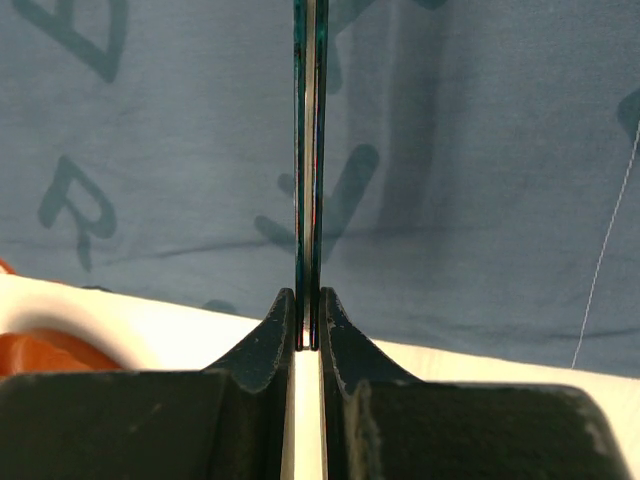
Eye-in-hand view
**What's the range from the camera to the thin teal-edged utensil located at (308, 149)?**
10.6 cm

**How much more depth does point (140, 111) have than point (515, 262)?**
2.8 cm

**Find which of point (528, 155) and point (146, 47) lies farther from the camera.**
point (146, 47)

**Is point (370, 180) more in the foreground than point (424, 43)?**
no

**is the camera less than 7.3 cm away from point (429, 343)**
no

